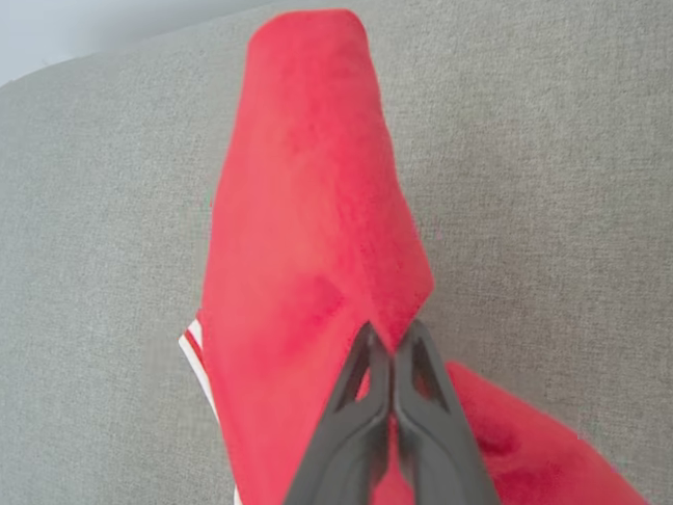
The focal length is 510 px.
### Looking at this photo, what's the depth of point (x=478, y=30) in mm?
Roughly 253 millimeters.

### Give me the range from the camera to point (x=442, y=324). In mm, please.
I'd say 219 millimeters.

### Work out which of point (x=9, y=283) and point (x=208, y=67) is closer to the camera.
Point (x=208, y=67) is closer to the camera.

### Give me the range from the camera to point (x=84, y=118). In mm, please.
423 millimeters or so.

